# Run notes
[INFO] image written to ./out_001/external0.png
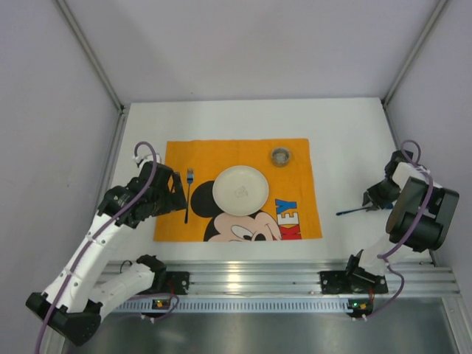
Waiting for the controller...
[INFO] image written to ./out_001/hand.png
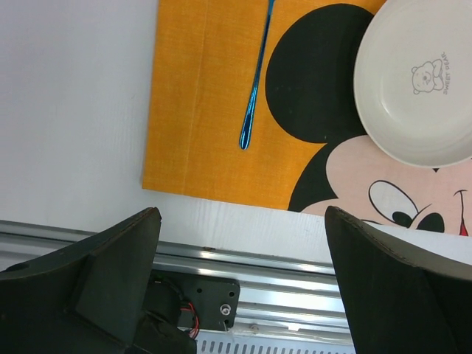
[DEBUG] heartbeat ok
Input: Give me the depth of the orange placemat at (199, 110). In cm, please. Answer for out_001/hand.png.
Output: about 31.0 centimeters
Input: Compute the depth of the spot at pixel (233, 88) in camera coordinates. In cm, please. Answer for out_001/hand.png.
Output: about 30.7 centimeters
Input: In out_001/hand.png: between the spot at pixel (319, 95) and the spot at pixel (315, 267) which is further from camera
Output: the spot at pixel (315, 267)
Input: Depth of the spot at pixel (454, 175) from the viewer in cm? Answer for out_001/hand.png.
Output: about 35.1 centimeters
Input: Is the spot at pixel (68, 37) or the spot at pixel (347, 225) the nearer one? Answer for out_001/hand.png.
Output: the spot at pixel (347, 225)
